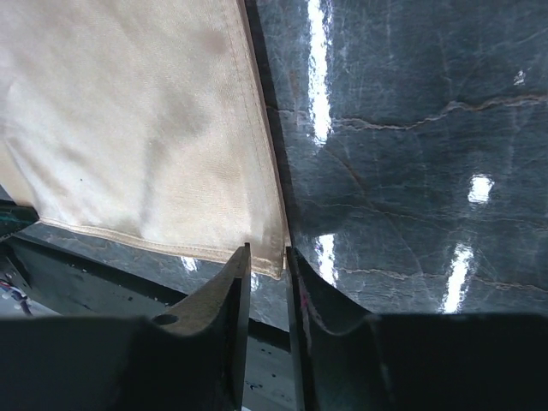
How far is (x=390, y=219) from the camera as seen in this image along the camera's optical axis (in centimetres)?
12.9

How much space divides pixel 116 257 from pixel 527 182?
26.1 centimetres

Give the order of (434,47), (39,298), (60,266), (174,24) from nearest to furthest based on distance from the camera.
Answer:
(434,47) → (174,24) → (60,266) → (39,298)

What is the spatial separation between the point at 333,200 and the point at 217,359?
0.264 ft

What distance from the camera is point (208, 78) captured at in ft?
0.428

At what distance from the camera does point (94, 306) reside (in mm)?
348

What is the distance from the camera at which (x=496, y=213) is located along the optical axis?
4.32 inches

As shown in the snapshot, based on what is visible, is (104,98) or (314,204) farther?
(104,98)

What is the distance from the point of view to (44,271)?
0.363 m

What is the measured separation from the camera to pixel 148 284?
27.2 cm

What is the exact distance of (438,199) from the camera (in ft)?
0.380

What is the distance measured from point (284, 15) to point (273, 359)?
0.690 feet

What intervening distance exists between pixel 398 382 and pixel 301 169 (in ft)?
0.343

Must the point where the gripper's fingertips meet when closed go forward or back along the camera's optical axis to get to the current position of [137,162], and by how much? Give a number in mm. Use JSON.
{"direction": "forward", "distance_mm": 29}

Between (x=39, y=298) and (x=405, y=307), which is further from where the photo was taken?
(x=39, y=298)

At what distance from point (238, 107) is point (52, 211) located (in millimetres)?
207

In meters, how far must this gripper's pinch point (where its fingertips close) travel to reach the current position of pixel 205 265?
0.074

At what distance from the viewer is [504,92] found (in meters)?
0.090

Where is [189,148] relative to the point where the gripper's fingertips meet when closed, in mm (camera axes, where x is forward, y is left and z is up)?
(7, 37, 48)

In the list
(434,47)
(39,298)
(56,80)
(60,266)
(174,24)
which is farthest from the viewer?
(39,298)

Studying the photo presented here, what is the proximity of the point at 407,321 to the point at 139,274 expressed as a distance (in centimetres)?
25.7

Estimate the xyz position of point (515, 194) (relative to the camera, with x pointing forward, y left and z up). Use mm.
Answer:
(104, -76, 4)

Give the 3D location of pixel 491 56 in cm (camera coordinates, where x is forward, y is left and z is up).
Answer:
(8.8, -5.8, 4.0)

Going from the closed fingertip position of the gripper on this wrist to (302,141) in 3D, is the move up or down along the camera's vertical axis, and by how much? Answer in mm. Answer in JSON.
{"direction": "up", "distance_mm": 45}

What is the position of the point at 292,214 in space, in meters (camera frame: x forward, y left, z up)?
(0.151, -0.009, -0.004)

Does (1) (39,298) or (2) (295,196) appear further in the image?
(1) (39,298)

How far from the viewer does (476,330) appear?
3.4 centimetres
